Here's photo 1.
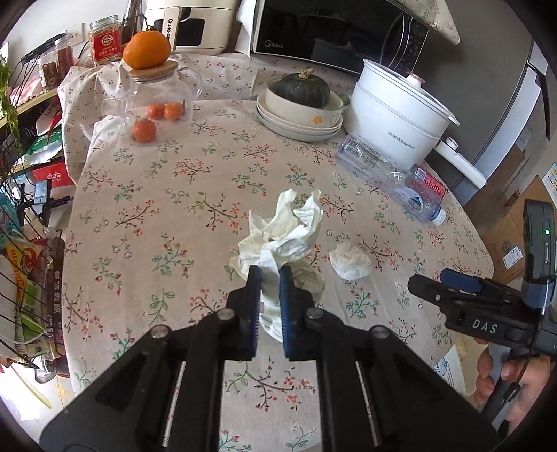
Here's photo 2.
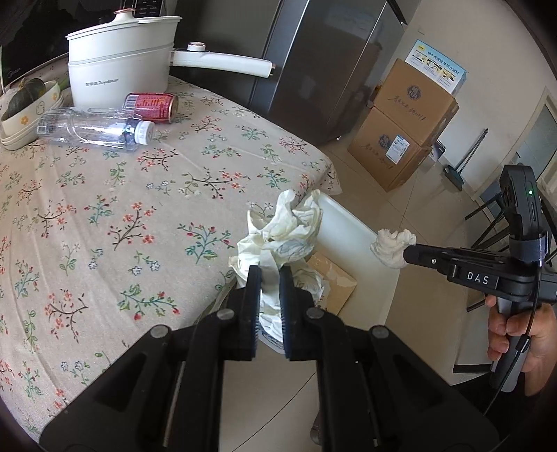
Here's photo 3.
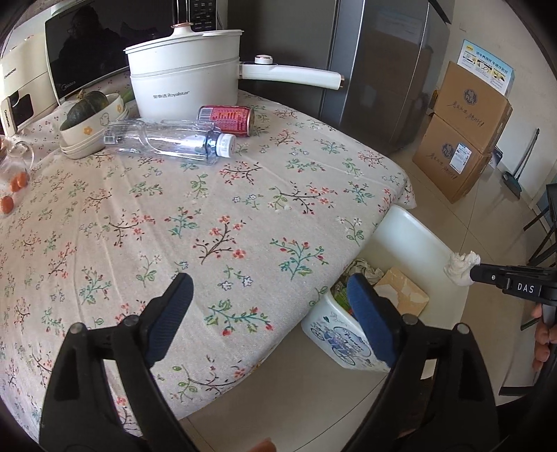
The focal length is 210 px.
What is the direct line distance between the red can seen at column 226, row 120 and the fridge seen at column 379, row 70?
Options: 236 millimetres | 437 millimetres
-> 437 millimetres
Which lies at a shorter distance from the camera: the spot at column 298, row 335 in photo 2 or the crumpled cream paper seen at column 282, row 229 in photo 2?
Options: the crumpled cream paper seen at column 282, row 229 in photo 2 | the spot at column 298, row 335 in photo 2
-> the spot at column 298, row 335 in photo 2
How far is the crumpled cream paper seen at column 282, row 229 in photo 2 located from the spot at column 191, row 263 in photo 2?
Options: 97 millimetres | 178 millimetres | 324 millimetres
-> 97 millimetres
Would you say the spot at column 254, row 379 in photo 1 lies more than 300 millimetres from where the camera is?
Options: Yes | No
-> No
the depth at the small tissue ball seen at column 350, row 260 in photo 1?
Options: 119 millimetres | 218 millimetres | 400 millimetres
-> 218 millimetres
